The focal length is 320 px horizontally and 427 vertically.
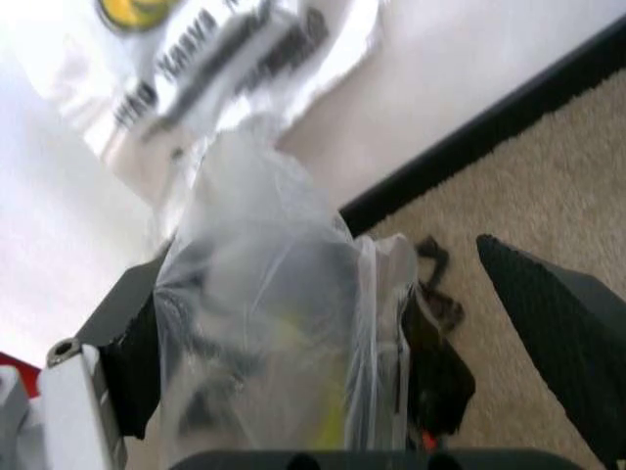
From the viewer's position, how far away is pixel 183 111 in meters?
0.333

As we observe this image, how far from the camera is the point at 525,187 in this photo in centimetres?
37.6

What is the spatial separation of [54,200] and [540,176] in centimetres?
66.2

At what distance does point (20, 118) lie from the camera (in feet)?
1.311

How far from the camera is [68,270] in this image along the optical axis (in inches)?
22.21

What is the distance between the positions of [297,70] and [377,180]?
173mm

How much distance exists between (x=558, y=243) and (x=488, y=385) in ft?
0.438

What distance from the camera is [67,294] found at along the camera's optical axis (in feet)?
1.981

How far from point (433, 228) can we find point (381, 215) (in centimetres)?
8.2

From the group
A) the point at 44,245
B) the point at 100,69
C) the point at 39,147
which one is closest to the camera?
the point at 100,69

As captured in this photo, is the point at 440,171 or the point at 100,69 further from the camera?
the point at 440,171

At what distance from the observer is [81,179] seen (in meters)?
0.453

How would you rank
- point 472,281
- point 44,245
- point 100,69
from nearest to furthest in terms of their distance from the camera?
point 100,69 → point 472,281 → point 44,245

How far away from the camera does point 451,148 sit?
0.425 metres

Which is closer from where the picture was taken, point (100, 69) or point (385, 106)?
point (100, 69)

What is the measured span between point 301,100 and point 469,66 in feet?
0.653

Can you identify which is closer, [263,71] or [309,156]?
[263,71]

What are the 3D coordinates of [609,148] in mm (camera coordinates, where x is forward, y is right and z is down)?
(338, 321, -70)

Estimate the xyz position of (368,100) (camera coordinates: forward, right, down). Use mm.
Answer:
(390, 72, -125)

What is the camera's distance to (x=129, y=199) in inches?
18.63

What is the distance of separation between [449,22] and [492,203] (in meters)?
0.170

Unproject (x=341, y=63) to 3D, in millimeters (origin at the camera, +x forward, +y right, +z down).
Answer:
(346, 35, -141)

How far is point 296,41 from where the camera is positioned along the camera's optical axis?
334mm
